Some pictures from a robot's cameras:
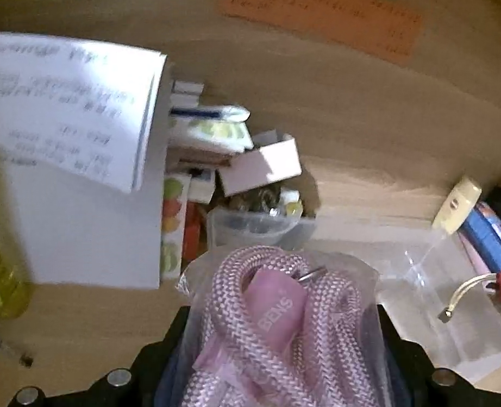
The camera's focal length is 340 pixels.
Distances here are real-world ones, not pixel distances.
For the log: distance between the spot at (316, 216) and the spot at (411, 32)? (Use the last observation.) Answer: 26.0 centimetres.
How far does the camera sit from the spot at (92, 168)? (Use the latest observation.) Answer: 15.5 centimetres.
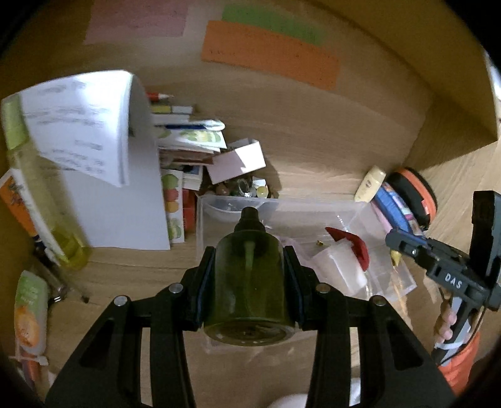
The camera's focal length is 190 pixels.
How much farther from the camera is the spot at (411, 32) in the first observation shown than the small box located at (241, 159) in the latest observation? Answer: 6.1 centimetres.
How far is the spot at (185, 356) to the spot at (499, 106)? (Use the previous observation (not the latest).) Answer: 49.1 centimetres.
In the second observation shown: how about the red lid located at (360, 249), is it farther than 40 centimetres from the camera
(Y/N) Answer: N.
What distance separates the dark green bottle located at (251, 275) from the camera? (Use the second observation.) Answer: 7.9 centimetres.
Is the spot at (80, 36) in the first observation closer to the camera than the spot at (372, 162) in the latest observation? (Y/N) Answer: Y.
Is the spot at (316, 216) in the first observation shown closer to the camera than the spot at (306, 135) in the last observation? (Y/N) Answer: N.
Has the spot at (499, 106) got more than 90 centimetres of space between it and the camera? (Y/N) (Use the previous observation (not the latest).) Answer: N.
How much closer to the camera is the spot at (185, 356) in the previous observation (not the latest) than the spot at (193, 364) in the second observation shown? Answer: 4.6 centimetres.
